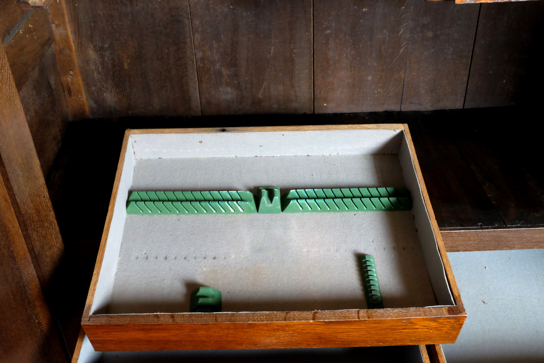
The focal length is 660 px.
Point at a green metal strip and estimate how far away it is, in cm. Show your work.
Pixel: (346, 200)
Endpoints: (281, 200), (411, 198)
Apparent size = √((411 - 281)² + (200 - 198)²) = 130 px
True size ≈ 16.9 cm
Depth = focal length × true size / apparent size = 660 × 16.9 / 130 = 85.8 cm
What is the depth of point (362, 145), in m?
0.93
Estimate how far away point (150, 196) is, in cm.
86.8
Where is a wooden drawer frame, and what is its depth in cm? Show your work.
Pixel: (275, 323)
Endpoints: (87, 303), (459, 298)
Apparent size = √((459 - 87)² + (303 - 298)²) = 372 px
True size ≈ 41.2 cm
Depth = focal length × true size / apparent size = 660 × 41.2 / 372 = 73.1 cm
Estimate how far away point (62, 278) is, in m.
0.89
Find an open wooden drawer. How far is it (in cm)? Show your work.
Pixel: (270, 249)
Endpoints: (101, 249), (441, 243)
Apparent size = √((441 - 101)² + (249 - 243)²) = 340 px
True size ≈ 41.7 cm
Depth = focal length × true size / apparent size = 660 × 41.7 / 340 = 80.9 cm
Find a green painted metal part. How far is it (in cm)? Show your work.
Pixel: (191, 202)
Endpoints: (126, 202), (254, 202)
Apparent size = 254 - 126 = 128 px
True size ≈ 16.7 cm
Depth = focal length × true size / apparent size = 660 × 16.7 / 128 = 86.1 cm
